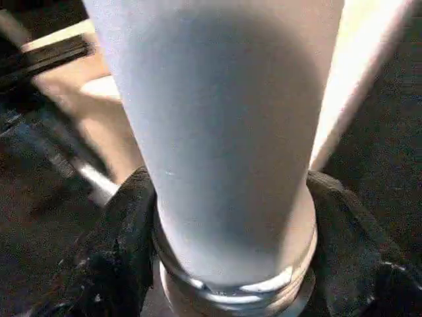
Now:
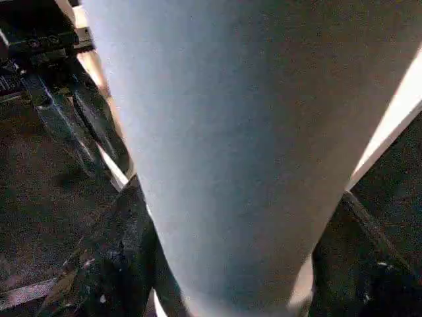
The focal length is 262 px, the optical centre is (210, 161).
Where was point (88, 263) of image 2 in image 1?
on the gripper
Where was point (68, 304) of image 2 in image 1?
on the gripper
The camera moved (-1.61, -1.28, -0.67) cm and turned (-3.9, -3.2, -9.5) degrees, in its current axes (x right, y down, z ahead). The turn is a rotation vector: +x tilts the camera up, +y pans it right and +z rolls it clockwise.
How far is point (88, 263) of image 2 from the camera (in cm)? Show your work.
Same point in image 1: it moves with the camera, so can't triangulate
Depth by eye ≈ 6.2 cm
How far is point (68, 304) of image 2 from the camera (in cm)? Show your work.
Same point in image 1: it moves with the camera, so can't triangulate
Depth by eye ≈ 5.4 cm
